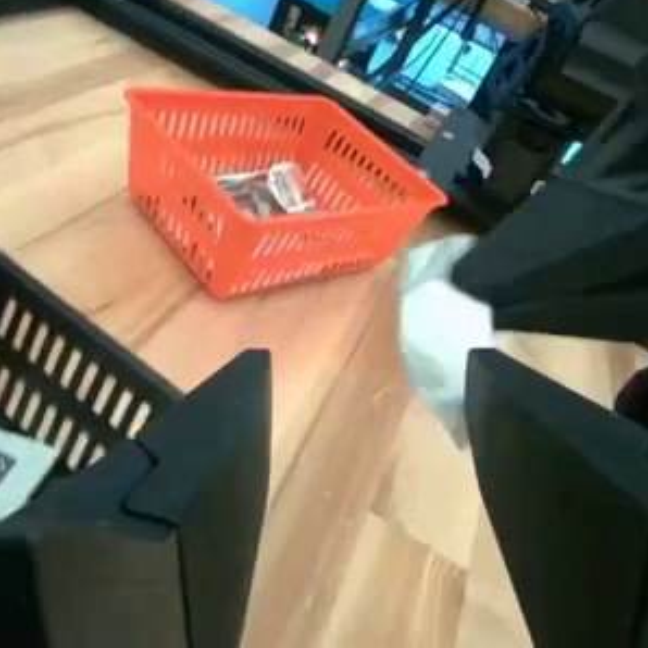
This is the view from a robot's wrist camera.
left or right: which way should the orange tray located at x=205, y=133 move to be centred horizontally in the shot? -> right
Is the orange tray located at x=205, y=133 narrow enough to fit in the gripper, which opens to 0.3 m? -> yes
